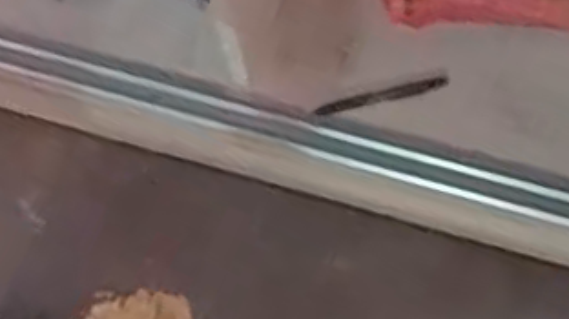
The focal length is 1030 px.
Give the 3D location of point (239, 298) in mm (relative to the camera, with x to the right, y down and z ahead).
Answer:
(-48, 149, 1111)

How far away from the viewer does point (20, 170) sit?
46.27 inches

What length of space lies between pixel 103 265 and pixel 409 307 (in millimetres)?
334

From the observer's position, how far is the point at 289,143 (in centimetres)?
102.6

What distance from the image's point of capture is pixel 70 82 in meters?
1.06

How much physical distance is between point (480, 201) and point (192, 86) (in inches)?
12.31

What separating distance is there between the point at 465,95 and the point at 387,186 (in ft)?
0.41

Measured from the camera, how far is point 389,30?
1.05m

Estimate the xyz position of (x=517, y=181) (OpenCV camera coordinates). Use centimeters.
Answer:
(22.7, 2.1, 100.3)

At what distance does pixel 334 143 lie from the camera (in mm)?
1026

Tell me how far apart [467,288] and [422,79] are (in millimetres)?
226

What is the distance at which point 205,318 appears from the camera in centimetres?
110.6

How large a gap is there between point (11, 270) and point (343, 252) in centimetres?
36.3

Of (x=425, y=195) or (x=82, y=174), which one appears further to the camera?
(x=82, y=174)

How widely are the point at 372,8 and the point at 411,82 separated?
0.282 feet

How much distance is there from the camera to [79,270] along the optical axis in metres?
1.13

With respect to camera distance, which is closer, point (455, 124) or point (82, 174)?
point (455, 124)

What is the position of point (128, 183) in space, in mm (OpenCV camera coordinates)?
(-174, 26, 1157)

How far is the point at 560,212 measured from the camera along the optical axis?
99.0 centimetres

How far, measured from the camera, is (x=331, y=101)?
1071mm
